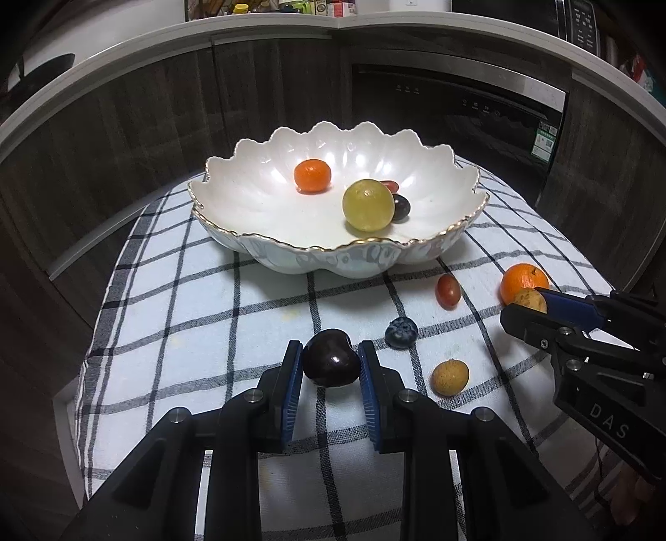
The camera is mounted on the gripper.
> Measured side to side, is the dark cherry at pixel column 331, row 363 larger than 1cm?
yes
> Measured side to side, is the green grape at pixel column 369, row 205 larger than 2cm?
yes
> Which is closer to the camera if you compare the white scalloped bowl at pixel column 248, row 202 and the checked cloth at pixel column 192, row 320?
checked cloth
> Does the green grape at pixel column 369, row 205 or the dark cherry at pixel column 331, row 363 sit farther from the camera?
green grape
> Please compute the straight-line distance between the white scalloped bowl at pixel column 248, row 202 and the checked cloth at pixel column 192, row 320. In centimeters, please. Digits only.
14.9
